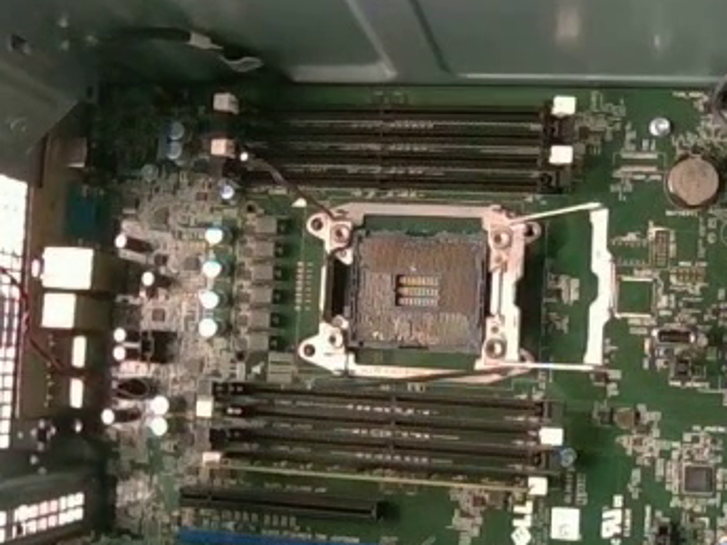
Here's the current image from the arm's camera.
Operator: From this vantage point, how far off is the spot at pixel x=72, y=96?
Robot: roughly 366 millimetres
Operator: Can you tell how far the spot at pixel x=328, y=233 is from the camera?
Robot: roughly 376 millimetres
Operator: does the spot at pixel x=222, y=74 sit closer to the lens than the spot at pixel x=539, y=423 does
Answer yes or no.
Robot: no
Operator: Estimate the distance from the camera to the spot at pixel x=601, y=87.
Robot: roughly 355 millimetres
